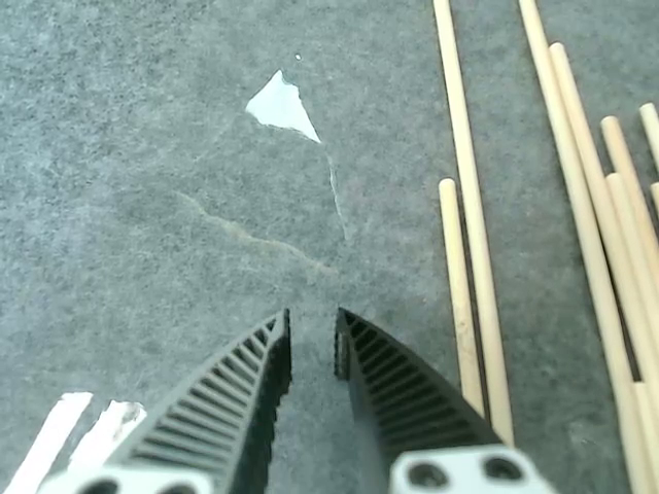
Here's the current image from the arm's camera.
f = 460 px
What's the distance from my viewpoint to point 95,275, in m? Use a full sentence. From the viewpoint of this photo, point 95,275 is 0.163 metres away.
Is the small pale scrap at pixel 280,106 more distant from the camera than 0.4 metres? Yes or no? No.
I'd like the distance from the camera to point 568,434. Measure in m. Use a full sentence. Point 568,434 appears at a camera distance of 0.144 metres.
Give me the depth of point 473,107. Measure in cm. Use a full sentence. Point 473,107 sits 17.6 centimetres from the camera.
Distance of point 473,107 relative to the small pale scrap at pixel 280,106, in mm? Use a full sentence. The real-world distance between the small pale scrap at pixel 280,106 and point 473,107 is approximately 73 millimetres.
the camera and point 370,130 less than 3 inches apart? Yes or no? No.
